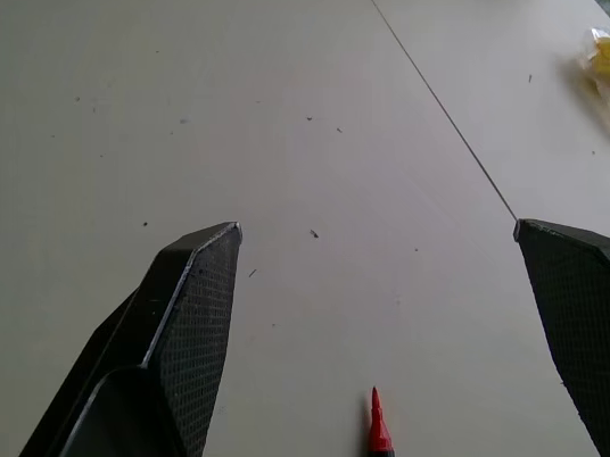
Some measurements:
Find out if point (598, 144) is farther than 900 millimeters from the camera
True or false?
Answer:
False
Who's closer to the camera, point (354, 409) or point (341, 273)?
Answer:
point (354, 409)
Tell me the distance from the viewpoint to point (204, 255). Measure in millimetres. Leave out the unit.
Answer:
79
